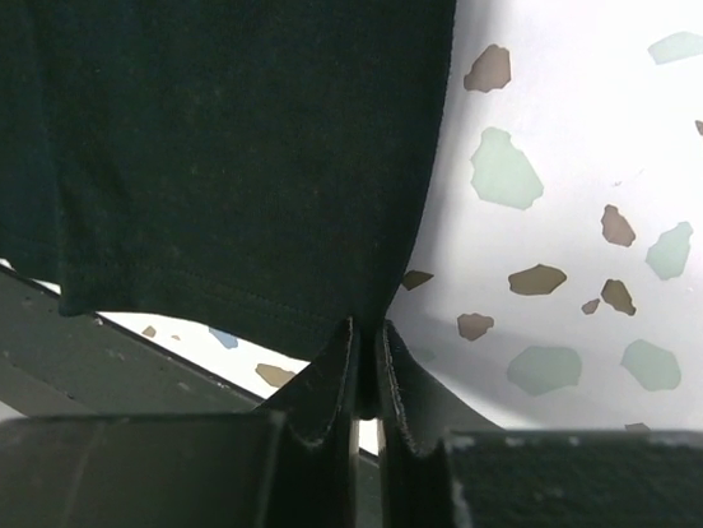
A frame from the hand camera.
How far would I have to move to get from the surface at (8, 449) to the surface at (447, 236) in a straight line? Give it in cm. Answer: 10.7 cm
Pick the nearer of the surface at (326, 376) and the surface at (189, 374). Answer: the surface at (326, 376)
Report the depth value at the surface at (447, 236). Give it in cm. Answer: 12.8 cm
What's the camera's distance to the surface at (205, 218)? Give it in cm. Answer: 15.9 cm
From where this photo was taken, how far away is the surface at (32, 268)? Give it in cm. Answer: 21.4 cm
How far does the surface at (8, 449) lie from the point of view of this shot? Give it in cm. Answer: 3.4 cm
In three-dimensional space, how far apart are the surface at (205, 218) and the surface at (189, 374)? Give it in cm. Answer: 8.1 cm
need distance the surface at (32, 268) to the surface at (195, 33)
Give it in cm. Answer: 13.8 cm
